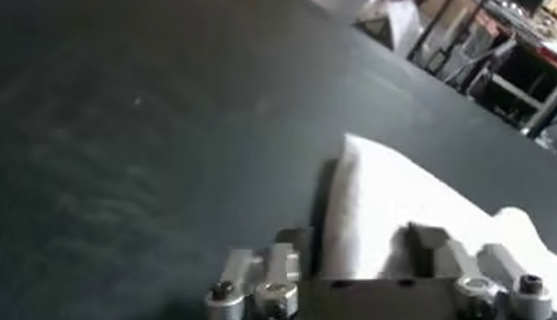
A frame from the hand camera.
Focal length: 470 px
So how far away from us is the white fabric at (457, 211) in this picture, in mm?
272 millimeters
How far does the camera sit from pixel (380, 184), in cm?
26.1 centimeters
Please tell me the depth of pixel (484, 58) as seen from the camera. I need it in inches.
81.1 inches
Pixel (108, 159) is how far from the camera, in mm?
213 millimeters
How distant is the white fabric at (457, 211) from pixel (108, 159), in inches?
7.6 inches
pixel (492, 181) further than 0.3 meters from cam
yes
